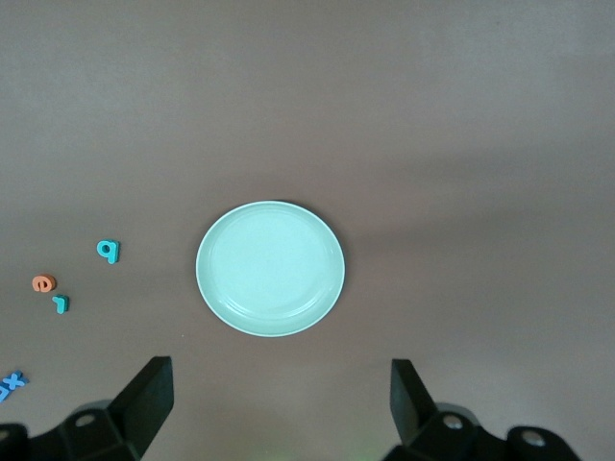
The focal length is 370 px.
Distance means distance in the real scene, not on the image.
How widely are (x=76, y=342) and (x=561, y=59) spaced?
76.5 cm

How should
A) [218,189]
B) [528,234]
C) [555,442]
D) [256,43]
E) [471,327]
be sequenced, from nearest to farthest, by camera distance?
1. [555,442]
2. [256,43]
3. [218,189]
4. [528,234]
5. [471,327]

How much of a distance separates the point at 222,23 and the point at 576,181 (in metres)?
0.50

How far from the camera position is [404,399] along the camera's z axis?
0.13 meters

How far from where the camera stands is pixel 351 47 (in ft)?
1.44

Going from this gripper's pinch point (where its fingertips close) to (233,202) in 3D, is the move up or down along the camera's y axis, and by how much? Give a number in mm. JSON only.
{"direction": "up", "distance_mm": 99}

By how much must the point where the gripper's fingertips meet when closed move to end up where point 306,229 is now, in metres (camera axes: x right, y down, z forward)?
(0.006, -0.064, 0.338)

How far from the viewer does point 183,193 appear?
0.49 meters

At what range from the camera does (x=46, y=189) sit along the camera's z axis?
1.566 ft

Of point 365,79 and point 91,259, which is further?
point 91,259

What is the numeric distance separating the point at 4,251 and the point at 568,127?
0.77 meters

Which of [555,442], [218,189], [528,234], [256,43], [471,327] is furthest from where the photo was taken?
[471,327]

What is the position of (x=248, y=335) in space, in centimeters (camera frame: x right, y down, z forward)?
(-9.2, 15.6, 55.7)

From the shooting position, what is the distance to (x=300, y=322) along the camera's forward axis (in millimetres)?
533

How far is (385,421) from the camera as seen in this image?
0.62 meters

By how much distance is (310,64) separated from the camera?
1.457 ft

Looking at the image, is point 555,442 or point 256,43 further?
point 256,43

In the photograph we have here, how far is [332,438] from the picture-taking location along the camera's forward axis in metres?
0.62

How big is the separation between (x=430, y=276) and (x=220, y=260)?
29.8 cm

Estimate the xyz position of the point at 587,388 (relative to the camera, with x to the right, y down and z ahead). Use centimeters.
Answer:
(46.1, 26.0, 61.2)

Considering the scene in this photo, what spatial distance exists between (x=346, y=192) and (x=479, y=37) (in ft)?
0.80

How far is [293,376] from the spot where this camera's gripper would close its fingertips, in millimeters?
451

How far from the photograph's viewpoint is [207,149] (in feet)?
1.54

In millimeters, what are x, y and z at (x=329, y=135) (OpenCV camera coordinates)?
(24, -122, 471)

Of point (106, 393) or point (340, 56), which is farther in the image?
point (106, 393)

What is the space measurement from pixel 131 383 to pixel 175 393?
0.52 metres

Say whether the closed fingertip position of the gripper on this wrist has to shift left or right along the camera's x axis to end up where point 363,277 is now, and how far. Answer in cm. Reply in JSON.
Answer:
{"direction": "right", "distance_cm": 8.8}
